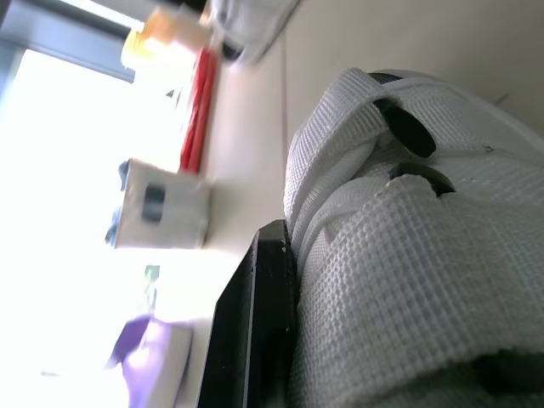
**Question:** How much distance separates the camera from pixel (288, 278)?
A: 0.033 meters B: 0.065 meters
**Answer:** B: 0.065 meters

**Question:** Does the gap between the lens and pixel (403, 150) exceed 0.14 meters?
A: Yes B: No
**Answer:** B: No

**Question:** Could you check which is nearer to the camera, pixel (467, 142) or pixel (158, 197)?
A: pixel (158, 197) B: pixel (467, 142)
**Answer:** B: pixel (467, 142)

**Question:** What's the 3D distance pixel (288, 278) to pixel (467, 142)?
A: 0.023 meters B: 0.047 meters
**Answer:** B: 0.047 meters

**Question:** Which of pixel (271, 82) or pixel (501, 187) is the shorter distance from the camera?
A: pixel (501, 187) B: pixel (271, 82)
**Answer:** A: pixel (501, 187)

**Question:** In three-dimensional space, how far apart are pixel (271, 82) and pixel (158, 197)?
A: 0.289 meters B: 0.152 meters
**Answer:** B: 0.152 meters

**Question:** Quick one: depth of pixel (303, 302)?
A: 0.250 meters B: 0.061 meters C: 0.124 meters D: 0.031 meters
**Answer:** B: 0.061 meters

